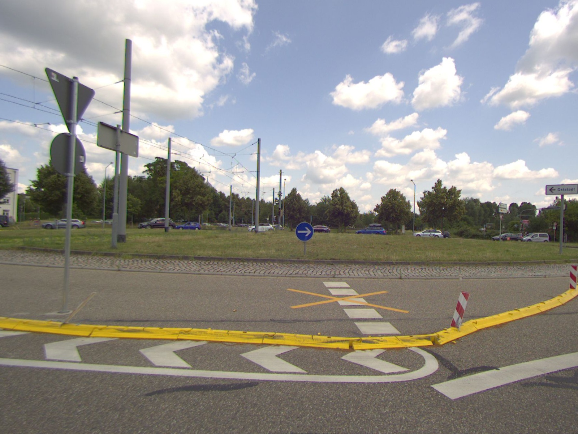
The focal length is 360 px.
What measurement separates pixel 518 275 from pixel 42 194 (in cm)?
6102

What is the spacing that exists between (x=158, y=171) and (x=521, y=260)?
72.4 m

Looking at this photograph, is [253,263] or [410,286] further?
[253,263]

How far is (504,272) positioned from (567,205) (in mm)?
69472

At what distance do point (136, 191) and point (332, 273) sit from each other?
73419mm

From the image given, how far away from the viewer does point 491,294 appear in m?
6.52

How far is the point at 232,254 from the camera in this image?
10.5 meters

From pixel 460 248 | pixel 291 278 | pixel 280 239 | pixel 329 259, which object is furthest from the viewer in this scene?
pixel 280 239

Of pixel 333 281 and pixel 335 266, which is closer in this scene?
pixel 333 281

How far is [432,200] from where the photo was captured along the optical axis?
6427cm

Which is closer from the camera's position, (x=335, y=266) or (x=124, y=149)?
(x=335, y=266)

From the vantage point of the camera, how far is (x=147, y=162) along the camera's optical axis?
72.6 metres

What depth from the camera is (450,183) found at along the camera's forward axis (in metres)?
63.0

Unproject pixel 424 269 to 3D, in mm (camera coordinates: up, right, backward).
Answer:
(-1318, 3578, -9128)

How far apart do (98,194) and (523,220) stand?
81981 millimetres

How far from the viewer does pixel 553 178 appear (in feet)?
51.1

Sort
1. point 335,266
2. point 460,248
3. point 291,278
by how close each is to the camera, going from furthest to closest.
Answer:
point 460,248 > point 335,266 > point 291,278

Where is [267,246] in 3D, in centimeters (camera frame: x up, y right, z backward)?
(-103, -75, -1291)

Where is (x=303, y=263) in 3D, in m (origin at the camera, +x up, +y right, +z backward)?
(-1.22, 0.40, -9.58)

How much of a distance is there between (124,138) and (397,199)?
61333 millimetres

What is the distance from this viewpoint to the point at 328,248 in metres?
11.7

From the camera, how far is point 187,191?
224 feet

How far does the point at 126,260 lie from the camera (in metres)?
9.51
